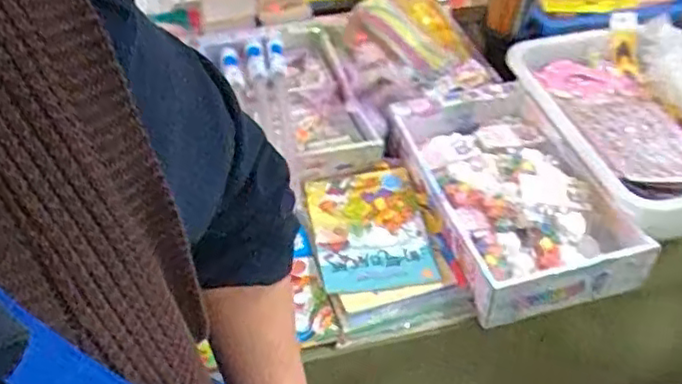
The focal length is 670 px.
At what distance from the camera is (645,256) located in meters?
0.92

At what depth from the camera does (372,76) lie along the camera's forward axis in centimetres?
122.0

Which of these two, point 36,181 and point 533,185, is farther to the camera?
point 533,185

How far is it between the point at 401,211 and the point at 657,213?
36.0 centimetres

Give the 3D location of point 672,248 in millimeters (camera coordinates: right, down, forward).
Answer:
(500, 85, 1011)

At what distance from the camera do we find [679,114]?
1163 mm

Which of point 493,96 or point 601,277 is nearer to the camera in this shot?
point 601,277

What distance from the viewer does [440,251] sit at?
98.3cm

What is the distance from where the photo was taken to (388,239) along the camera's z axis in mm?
1001

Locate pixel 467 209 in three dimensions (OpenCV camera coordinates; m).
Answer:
(0.193, 0.027, 1.024)

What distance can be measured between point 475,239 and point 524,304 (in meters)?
0.11

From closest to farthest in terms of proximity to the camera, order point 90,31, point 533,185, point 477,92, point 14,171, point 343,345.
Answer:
point 14,171 < point 90,31 < point 343,345 < point 533,185 < point 477,92

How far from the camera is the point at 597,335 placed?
3.542ft

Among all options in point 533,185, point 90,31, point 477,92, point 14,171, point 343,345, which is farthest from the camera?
point 477,92

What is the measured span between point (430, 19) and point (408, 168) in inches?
17.77

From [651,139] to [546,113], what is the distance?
0.548 feet

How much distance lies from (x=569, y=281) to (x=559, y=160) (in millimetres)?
234

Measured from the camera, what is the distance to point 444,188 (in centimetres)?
103.4

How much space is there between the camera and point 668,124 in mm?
1124

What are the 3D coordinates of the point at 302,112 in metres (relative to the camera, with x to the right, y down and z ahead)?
(-0.069, -0.142, 1.195)

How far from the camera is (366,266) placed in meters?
0.97

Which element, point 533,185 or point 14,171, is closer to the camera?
point 14,171

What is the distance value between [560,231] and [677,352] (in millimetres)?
350
